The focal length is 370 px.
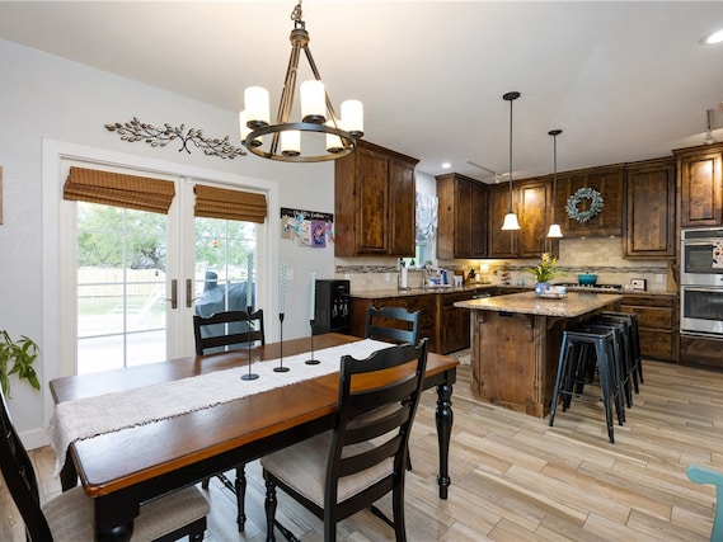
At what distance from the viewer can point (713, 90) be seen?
308 centimetres

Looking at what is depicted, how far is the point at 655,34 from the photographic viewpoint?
233 cm

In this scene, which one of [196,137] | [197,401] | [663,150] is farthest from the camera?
[663,150]

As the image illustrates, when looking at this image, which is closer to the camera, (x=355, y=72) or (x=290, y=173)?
(x=355, y=72)

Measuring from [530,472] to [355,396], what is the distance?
5.41 feet

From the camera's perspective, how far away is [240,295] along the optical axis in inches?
138

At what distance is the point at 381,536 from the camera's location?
1723 millimetres

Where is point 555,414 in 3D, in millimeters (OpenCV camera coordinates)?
(1583, 1175, 3142)

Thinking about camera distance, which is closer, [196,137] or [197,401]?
[197,401]

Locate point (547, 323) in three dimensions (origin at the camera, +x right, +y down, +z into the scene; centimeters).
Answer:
(148, 42, 308)

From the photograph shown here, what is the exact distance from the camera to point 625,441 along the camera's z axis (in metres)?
2.70

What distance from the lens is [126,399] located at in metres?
1.32

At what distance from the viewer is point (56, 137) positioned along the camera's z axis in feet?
7.93

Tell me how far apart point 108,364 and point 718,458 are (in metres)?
4.24

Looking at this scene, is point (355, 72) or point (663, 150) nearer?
point (355, 72)

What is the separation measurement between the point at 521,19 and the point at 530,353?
2357 millimetres

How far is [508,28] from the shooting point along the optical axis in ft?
7.33

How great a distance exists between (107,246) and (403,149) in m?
3.28

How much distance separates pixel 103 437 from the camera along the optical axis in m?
1.05

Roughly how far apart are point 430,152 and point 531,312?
2.59 metres

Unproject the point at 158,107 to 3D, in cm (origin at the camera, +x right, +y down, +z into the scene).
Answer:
(-161, -129, 288)

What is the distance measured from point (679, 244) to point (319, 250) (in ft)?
14.1

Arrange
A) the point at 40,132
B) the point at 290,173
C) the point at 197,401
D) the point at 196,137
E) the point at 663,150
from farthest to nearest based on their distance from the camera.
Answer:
the point at 663,150 → the point at 290,173 → the point at 196,137 → the point at 40,132 → the point at 197,401
